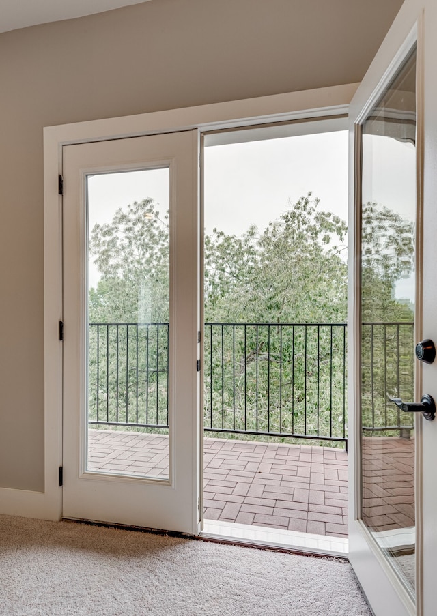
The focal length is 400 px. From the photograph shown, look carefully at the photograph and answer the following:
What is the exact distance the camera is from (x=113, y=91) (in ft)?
7.06

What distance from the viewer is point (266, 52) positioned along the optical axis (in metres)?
1.93

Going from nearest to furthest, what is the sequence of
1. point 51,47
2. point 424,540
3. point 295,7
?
point 424,540 < point 295,7 < point 51,47

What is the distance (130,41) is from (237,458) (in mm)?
3053

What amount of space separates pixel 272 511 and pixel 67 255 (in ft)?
6.37

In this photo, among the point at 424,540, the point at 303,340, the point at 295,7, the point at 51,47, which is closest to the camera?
the point at 424,540

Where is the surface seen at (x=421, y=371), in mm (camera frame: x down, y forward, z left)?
(175, 1088, -559)

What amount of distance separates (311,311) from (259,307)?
565 mm

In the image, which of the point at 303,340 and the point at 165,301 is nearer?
the point at 165,301

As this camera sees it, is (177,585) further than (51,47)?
No

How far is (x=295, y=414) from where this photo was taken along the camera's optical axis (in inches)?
155

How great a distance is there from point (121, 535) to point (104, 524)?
6.3 inches

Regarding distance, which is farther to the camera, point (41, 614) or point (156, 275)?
point (156, 275)

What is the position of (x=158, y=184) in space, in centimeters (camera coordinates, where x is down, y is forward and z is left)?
(-66, 211, 32)

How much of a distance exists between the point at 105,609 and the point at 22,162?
2.26 meters

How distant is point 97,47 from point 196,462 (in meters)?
2.30

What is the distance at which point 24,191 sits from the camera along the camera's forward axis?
2283 mm

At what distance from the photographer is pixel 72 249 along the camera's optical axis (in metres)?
2.22

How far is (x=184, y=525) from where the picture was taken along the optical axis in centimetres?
204

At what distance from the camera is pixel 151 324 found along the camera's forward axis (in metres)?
2.14

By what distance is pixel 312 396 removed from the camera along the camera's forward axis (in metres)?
3.90

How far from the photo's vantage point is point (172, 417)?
2.07m

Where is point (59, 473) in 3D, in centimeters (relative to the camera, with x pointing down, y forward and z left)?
(93, 221, 89)
